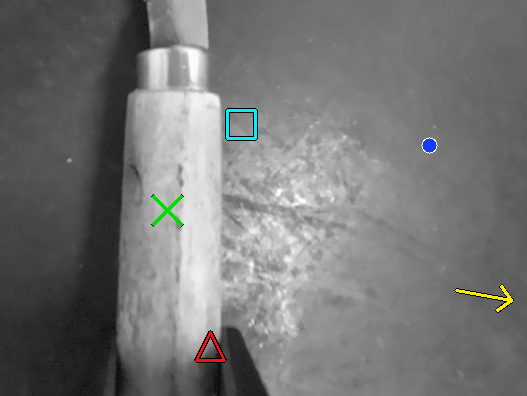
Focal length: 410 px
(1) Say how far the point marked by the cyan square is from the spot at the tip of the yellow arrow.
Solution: 9cm.
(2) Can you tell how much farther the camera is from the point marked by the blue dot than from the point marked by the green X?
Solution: 5cm.
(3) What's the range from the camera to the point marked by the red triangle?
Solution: 8cm.
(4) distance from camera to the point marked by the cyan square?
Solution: 10cm.
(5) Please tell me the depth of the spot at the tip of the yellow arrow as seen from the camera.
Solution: 14cm.
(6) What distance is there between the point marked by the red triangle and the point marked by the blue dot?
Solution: 8cm.
